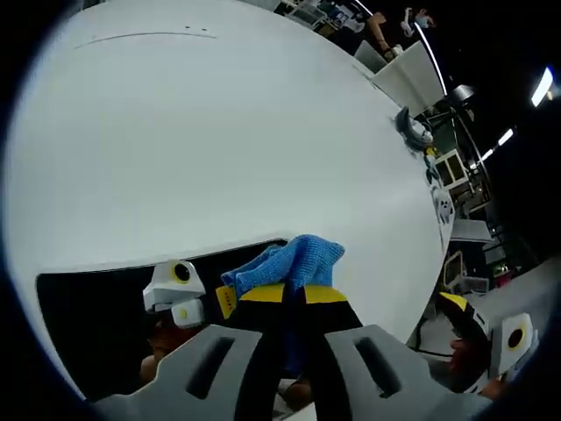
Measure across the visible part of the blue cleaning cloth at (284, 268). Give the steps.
Physical span ≈ 3.6 cm
Endpoints: (277, 245), (293, 297)
Span in the image = √((293 - 277)² + (297 - 245)²) = 54 px
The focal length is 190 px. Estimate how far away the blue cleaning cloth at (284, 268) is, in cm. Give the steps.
Distance from the camera = focal length · physical span / span in the image = 190 · 3.6 / 54 = 12.7 cm
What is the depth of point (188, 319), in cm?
8.7
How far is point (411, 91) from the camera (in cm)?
77.4
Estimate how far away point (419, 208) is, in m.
0.38
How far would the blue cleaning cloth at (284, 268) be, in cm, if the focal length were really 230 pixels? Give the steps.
Distance from the camera = focal length · physical span / span in the image = 230 · 3.6 / 54 = 15.3 cm
